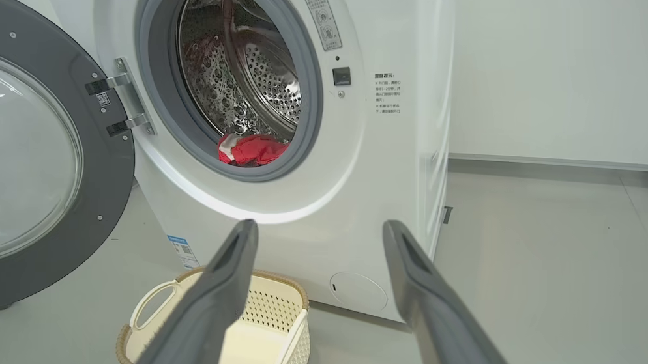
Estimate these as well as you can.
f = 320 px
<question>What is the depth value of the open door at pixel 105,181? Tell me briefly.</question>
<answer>It's about 49.9 centimeters away.</answer>
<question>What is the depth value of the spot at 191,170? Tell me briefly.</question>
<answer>It's about 58.2 centimeters away.</answer>
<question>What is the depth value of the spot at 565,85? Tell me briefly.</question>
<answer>It's about 76.9 centimeters away.</answer>
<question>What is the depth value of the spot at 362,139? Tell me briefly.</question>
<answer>It's about 39.2 centimeters away.</answer>
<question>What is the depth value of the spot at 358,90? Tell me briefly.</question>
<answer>It's about 37.4 centimeters away.</answer>
